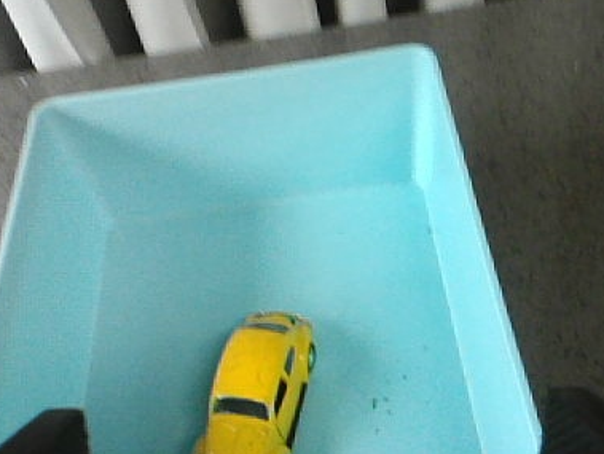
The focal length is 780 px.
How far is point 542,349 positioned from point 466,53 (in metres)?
0.27

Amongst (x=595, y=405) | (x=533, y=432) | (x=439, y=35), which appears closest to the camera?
(x=595, y=405)

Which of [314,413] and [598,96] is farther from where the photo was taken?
[598,96]

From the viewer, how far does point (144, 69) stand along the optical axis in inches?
25.69

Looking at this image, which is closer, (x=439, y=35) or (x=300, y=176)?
(x=300, y=176)

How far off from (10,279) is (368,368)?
194mm

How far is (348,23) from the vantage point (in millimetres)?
661

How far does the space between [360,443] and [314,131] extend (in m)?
0.19

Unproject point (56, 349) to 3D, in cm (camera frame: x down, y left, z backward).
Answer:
(6.6, 13.1, -42.4)

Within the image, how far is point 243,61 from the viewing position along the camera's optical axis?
64.3 centimetres

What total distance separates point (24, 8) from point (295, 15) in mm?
209

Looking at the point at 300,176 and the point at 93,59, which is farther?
the point at 93,59

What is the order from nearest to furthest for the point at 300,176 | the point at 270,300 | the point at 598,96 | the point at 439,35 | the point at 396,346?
the point at 396,346 → the point at 270,300 → the point at 300,176 → the point at 598,96 → the point at 439,35

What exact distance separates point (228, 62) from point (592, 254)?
33.0 centimetres

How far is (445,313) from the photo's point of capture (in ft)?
1.49

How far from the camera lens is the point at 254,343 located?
16.26 inches

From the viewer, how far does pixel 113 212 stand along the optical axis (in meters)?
0.53

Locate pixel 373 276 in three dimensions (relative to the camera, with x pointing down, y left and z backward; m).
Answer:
(0.031, -0.044, -0.480)

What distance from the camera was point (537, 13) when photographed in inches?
24.72

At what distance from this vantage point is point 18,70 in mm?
694

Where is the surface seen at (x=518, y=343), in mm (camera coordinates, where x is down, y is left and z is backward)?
(66, -123, -437)

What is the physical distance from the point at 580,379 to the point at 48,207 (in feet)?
1.01

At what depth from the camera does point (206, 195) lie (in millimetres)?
527
